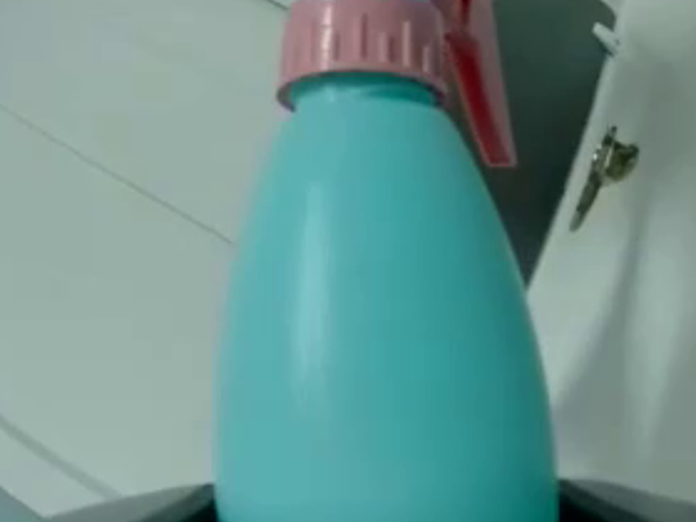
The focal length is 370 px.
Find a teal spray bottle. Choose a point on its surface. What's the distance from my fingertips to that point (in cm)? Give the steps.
Where the fingertips would meet: pixel (400, 471), depth ~ 11.0 cm
Teal spray bottle: pixel (384, 426), depth ~ 6.4 cm
Ahead = object depth - fingertip depth = 6.4 - 11.0 = -4.6 cm
Right of the fingertips ~ -0.6 cm
Down from the fingertips ~ -3.1 cm
Total distance = sqrt(ahead**2 + right**2 + down**2) = sqrt((-4.6)**2 + (-0.6)**2 + (-3.1)**2) = 5.6 cm
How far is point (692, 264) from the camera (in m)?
0.245
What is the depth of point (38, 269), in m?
0.495
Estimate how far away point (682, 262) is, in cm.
25.4
